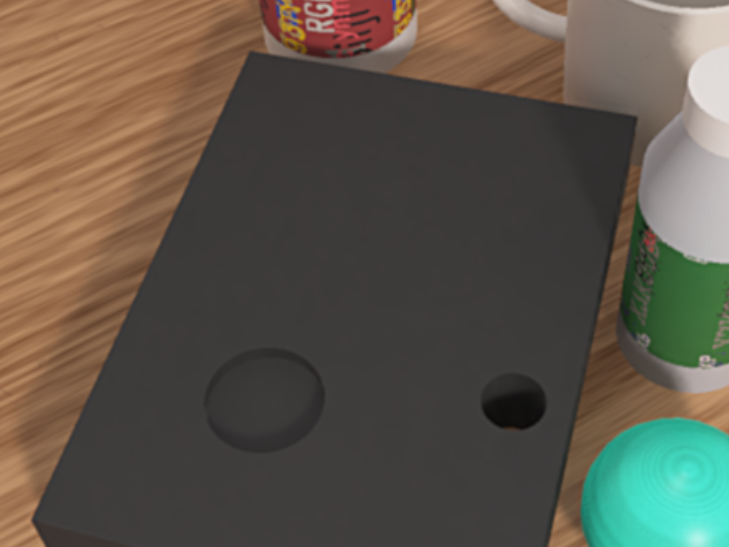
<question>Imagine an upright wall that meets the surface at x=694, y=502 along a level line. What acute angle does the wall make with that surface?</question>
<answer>68 degrees</answer>
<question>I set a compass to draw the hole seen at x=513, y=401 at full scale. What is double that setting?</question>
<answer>2.0 centimetres</answer>
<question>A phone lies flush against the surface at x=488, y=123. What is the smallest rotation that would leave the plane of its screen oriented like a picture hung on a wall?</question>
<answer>90 degrees</answer>
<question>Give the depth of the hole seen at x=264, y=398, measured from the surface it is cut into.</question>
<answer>0.6 centimetres</answer>
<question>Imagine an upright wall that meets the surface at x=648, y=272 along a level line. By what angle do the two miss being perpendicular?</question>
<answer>90 degrees</answer>
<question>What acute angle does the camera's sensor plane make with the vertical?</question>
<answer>54 degrees</answer>
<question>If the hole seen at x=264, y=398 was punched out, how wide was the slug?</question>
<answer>3.7 centimetres</answer>
